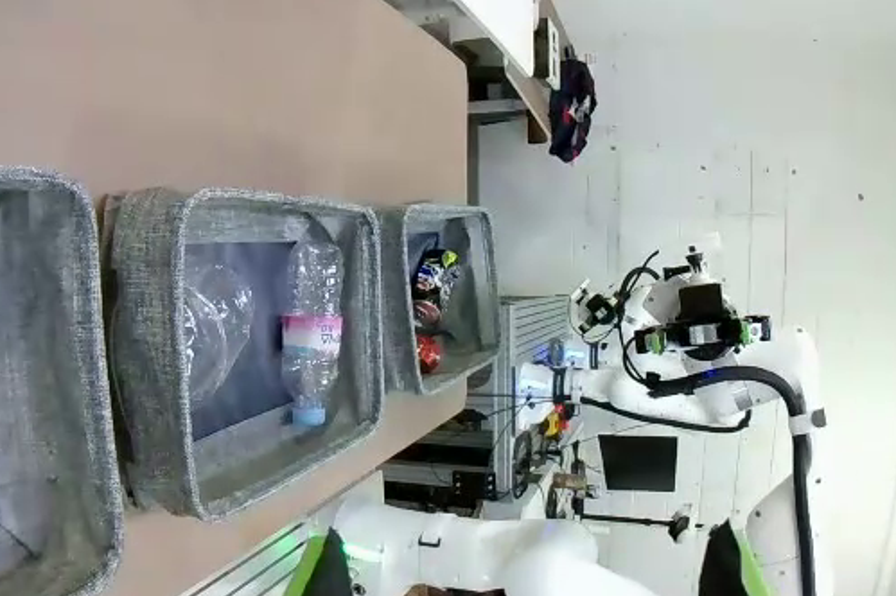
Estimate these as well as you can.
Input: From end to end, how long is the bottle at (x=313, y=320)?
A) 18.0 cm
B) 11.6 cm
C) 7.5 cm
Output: A)
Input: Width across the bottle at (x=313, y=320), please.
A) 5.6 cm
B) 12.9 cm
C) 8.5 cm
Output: A)
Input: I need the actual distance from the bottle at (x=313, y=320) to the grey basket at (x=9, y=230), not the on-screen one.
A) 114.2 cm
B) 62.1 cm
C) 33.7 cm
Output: C)
